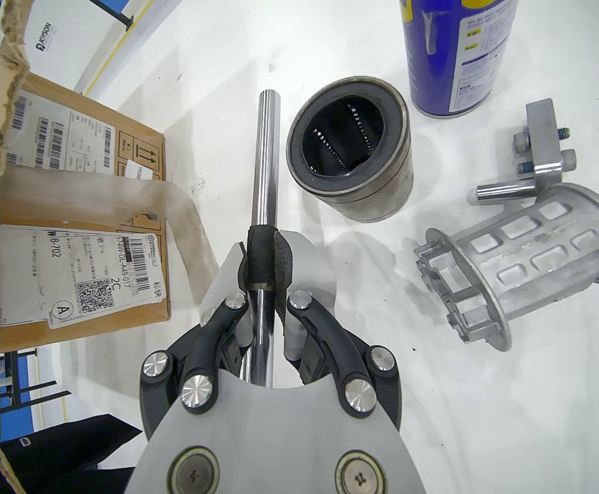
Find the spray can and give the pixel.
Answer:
(456, 57)

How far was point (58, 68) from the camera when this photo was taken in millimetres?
2379

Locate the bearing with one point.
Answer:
(350, 149)

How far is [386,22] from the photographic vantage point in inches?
6.00

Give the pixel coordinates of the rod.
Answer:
(267, 155)
